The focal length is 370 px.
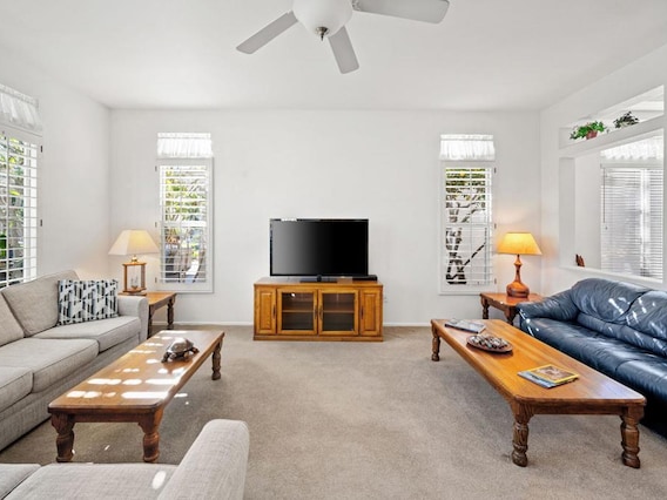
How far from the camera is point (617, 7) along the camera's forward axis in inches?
104

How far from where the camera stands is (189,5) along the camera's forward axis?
2537 millimetres

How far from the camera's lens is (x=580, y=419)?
8.42ft

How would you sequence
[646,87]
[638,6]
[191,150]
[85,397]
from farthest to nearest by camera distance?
[191,150], [646,87], [638,6], [85,397]

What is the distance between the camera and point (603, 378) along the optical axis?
2.28m

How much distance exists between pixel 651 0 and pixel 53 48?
15.1ft

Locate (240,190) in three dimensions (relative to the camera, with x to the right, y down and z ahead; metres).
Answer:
(-1.23, -0.78, 4.82)

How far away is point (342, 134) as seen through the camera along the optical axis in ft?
15.9

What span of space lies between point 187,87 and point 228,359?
9.65ft

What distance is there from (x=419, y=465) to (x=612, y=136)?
12.4ft

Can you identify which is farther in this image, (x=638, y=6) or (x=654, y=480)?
(x=638, y=6)

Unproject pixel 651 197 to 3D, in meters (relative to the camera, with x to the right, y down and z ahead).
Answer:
(4.17, -0.69, 4.96)

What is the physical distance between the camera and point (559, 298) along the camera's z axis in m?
3.77

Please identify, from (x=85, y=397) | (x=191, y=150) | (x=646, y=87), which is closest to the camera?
(x=85, y=397)

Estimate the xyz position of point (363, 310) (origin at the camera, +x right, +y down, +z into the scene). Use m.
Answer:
(0.35, 0.70, 4.31)

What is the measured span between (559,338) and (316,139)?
3492mm

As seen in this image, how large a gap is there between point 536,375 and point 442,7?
2.15 metres

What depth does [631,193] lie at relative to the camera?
499 cm

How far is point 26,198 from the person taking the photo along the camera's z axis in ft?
11.2

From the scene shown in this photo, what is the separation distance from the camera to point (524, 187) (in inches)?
195

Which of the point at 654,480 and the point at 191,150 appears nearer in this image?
the point at 654,480

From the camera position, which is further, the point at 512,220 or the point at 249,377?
the point at 512,220

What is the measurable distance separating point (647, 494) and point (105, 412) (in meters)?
2.70
